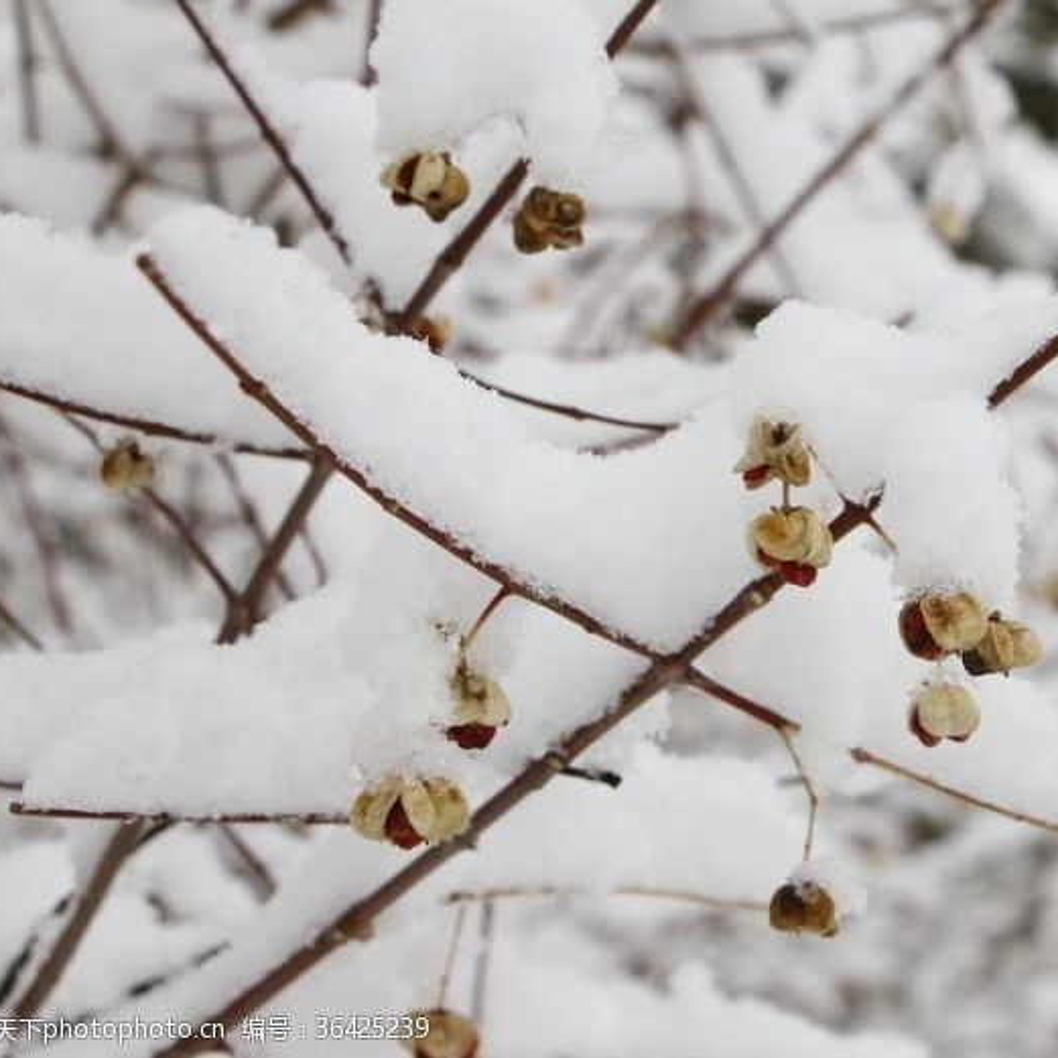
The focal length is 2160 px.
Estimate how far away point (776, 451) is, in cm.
18.5
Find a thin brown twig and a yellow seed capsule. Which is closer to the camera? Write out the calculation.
Thin brown twig: pixel (506, 799), depth ≈ 21.4 cm
Yellow seed capsule: pixel (409, 811), depth ≈ 19.3 cm
Comparison: 19.3 < 21.4
Closer to the camera: yellow seed capsule
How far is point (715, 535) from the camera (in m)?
0.209
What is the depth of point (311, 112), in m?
0.253
